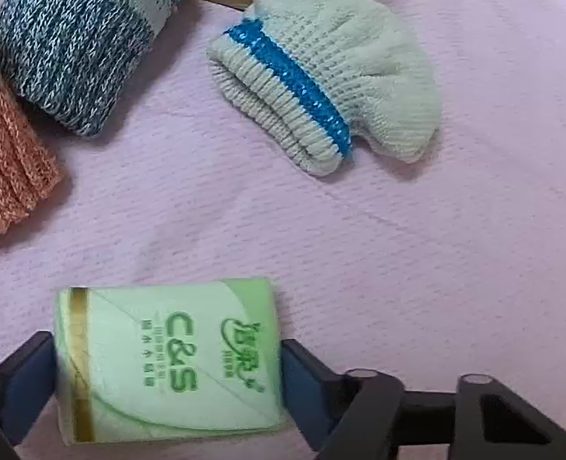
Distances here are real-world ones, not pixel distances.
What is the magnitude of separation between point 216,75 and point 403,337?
11.1 cm

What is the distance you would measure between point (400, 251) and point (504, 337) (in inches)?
2.14

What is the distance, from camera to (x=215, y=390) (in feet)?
0.412

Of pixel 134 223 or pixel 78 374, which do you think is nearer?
pixel 78 374

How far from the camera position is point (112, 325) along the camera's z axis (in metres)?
0.123

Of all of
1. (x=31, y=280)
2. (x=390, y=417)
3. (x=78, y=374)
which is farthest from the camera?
(x=31, y=280)

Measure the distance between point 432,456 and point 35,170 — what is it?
0.156 meters

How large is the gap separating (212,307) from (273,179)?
0.065 meters

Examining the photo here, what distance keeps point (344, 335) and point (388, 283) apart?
2.5cm

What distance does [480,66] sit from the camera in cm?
22.5

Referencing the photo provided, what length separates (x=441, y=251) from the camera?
18.9cm

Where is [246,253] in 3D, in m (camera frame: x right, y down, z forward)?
(-0.012, 0.008, 0.172)

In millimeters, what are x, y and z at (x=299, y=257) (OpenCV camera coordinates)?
(6, 9, 176)

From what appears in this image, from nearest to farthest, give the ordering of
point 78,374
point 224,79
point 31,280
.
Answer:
1. point 78,374
2. point 31,280
3. point 224,79

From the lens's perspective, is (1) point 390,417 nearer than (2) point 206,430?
Yes

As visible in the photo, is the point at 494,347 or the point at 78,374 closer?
the point at 78,374

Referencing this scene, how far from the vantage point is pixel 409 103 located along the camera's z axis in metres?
0.171

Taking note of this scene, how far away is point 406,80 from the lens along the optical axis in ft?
0.560

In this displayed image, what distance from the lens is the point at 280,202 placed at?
0.181 metres

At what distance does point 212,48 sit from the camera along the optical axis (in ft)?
0.549

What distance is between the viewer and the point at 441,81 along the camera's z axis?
216mm

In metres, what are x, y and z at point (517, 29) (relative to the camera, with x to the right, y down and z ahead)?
(0.128, -0.102, 0.242)

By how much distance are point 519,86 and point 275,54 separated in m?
0.134
